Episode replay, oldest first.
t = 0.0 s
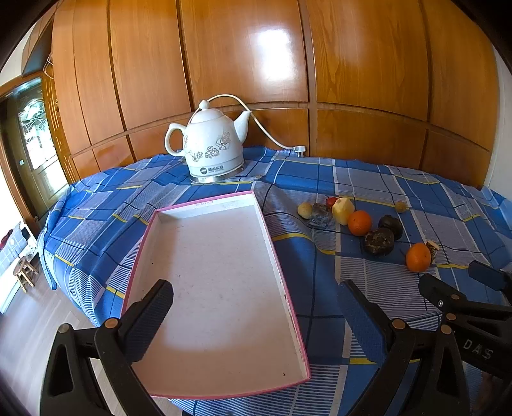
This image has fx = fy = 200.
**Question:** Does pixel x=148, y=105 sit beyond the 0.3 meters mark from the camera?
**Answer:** yes

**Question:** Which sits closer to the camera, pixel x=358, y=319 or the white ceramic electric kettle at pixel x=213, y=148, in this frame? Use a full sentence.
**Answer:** Depth-wise, of pixel x=358, y=319 and the white ceramic electric kettle at pixel x=213, y=148, the nearer is pixel x=358, y=319.

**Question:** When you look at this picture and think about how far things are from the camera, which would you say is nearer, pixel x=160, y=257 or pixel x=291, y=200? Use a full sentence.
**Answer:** The nearer to the camera, of pixel x=160, y=257 and pixel x=291, y=200, is pixel x=160, y=257.

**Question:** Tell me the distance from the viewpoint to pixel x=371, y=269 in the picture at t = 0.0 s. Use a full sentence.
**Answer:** The range from the camera to pixel x=371, y=269 in the picture at t = 0.0 s is 0.226 meters.

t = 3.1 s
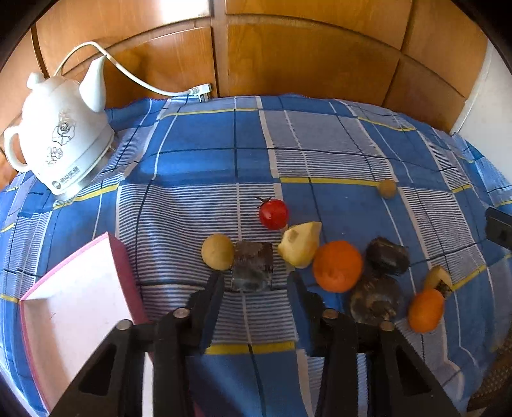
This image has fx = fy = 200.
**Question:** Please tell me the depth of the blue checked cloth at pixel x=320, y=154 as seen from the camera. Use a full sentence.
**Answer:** The scene depth at the blue checked cloth at pixel x=320, y=154 is 0.227 meters.

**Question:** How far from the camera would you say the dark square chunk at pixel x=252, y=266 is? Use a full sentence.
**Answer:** The camera sees the dark square chunk at pixel x=252, y=266 at a depth of 0.125 meters.

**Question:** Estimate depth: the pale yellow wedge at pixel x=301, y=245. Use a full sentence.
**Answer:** Seen from the camera, the pale yellow wedge at pixel x=301, y=245 lies at a depth of 0.127 meters.

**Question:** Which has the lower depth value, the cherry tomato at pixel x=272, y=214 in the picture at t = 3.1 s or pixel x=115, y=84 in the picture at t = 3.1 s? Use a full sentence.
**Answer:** Between the cherry tomato at pixel x=272, y=214 in the picture at t = 3.1 s and pixel x=115, y=84 in the picture at t = 3.1 s, the one closer to the camera is the cherry tomato at pixel x=272, y=214 in the picture at t = 3.1 s.

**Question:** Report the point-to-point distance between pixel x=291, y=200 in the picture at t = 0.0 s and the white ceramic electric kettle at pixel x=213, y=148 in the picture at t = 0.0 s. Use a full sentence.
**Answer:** The distance separating pixel x=291, y=200 in the picture at t = 0.0 s and the white ceramic electric kettle at pixel x=213, y=148 in the picture at t = 0.0 s is roughly 0.211 meters.

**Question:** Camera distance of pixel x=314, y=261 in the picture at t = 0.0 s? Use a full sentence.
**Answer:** The distance from the camera to pixel x=314, y=261 in the picture at t = 0.0 s comes out to 0.224 meters.

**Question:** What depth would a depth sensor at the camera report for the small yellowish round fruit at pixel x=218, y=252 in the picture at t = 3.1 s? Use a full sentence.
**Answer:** The small yellowish round fruit at pixel x=218, y=252 in the picture at t = 3.1 s is at a depth of 0.142 meters.

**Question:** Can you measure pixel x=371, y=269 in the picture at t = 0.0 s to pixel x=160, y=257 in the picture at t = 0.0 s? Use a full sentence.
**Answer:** The distance from pixel x=371, y=269 in the picture at t = 0.0 s to pixel x=160, y=257 in the picture at t = 0.0 s is 0.307 meters.

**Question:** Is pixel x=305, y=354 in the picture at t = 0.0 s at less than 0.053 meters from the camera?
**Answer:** no

